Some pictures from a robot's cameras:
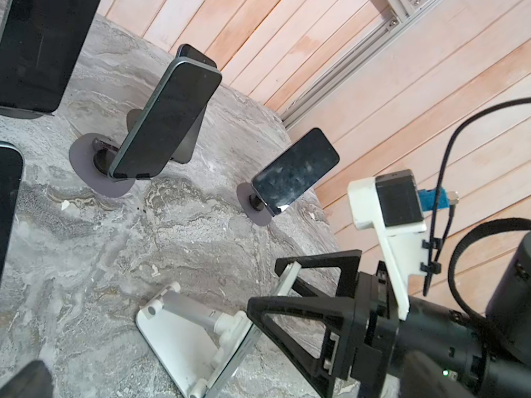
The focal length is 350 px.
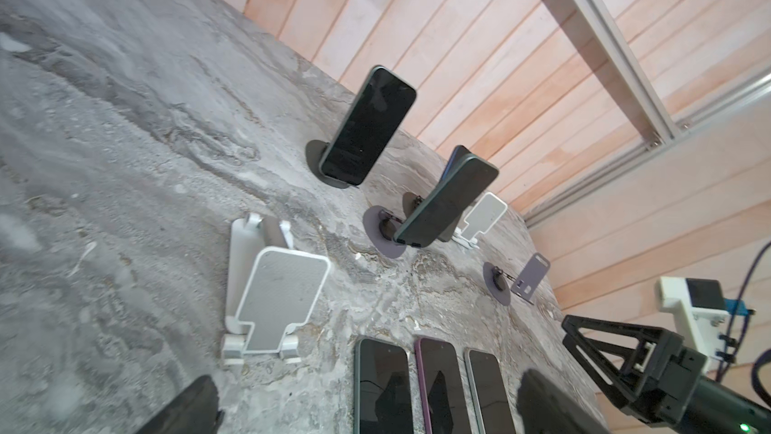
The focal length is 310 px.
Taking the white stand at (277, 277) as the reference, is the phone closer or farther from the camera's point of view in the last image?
Farther.
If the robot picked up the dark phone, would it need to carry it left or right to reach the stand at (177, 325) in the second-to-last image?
Left.
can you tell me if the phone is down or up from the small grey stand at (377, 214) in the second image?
Up.
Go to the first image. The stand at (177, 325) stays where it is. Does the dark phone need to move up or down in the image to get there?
Down.
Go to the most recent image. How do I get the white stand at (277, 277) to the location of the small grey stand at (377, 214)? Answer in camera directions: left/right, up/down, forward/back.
8.8 cm right, 4.7 cm up, 23.4 cm forward.
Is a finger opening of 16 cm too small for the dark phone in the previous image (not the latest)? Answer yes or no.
No.
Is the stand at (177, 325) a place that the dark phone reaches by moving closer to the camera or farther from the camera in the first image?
Closer.
